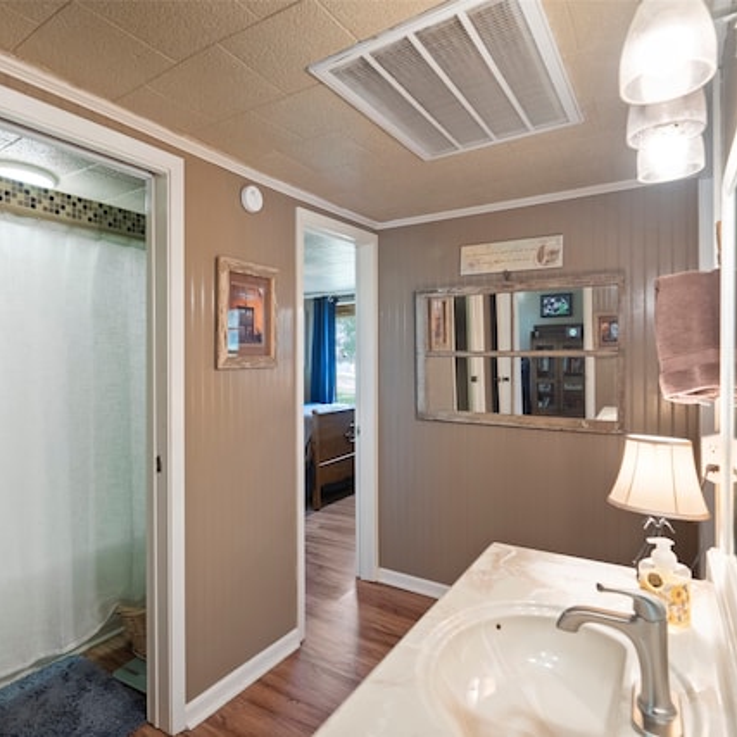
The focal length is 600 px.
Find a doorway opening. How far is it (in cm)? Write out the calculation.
Position in the image: (25, 408)
Endpoints: (14, 128), (30, 672)
Size in pixels = √((30 − 14)² + (672 − 128)²) = 544 px
True size ≈ 195.0 cm
Distance from the camera = focal length × true size ÷ size in pixels = 600 × 195.0 ÷ 544 = 215.1 cm
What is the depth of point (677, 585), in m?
1.206
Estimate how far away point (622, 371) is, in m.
2.257
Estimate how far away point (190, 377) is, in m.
1.891
